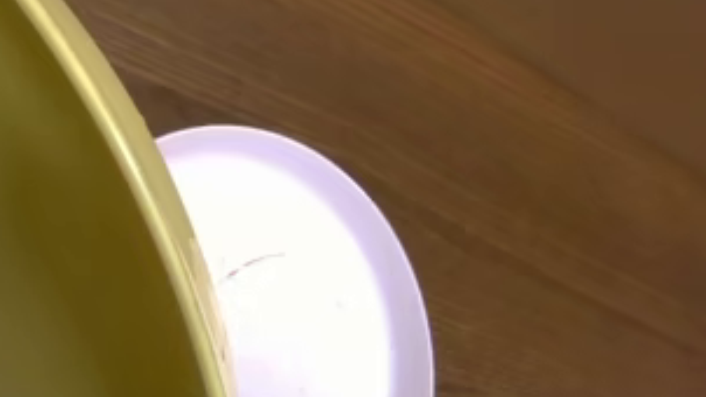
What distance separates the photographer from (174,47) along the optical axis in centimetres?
35.0

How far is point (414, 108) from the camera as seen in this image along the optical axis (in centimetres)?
46.0

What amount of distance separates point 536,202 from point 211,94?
0.25 metres

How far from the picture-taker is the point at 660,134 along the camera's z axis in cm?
63.7

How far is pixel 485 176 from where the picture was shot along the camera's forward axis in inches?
19.11

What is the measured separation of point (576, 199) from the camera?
0.55 metres

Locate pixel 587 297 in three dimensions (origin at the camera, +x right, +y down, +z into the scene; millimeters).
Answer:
(147, 63, 518)

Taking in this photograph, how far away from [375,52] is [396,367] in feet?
0.63

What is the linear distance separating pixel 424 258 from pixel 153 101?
174mm

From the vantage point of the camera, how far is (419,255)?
42.2 centimetres

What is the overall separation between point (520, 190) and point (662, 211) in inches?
6.97

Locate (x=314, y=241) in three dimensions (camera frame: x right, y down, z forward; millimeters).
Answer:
(-18, 19, 337)

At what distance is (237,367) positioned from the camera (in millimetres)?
303

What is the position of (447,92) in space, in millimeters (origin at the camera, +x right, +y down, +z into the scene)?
(57, -67, 487)

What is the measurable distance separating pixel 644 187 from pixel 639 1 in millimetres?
164

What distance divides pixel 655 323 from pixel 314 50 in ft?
1.05

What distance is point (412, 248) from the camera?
419mm

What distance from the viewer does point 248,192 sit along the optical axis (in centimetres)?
31.8
